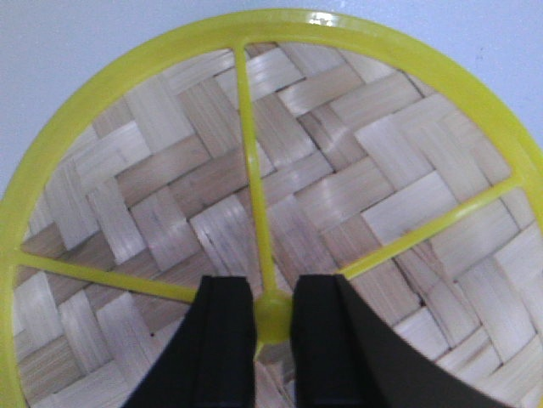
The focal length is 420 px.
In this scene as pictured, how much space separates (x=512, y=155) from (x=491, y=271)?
0.04 metres

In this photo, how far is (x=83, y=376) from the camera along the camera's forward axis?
13.0 cm

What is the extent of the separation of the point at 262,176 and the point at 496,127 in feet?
0.28

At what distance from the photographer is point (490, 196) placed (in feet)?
0.47

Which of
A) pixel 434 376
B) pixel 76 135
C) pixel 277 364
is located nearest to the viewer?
pixel 434 376

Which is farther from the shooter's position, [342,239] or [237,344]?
[342,239]

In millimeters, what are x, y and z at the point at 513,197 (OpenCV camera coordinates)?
(85, 1, 146)

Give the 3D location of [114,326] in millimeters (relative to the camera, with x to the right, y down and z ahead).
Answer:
(-48, 41, 131)

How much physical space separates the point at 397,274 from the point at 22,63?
1.022 feet

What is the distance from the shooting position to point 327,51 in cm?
15.7

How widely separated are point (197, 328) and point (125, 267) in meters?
0.05

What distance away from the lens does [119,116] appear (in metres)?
0.15

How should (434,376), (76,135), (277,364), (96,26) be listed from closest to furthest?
1. (434,376)
2. (277,364)
3. (76,135)
4. (96,26)

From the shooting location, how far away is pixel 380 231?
138 mm

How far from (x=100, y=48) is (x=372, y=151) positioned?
248mm

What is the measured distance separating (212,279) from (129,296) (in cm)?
3.9

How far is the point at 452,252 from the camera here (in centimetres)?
13.8

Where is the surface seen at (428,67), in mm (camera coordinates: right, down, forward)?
(58, -46, 154)

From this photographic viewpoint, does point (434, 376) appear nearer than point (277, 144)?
Yes

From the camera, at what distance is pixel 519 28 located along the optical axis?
0.29m

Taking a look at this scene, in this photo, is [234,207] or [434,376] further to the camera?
[234,207]

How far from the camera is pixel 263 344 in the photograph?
121mm

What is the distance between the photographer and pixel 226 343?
0.285 feet
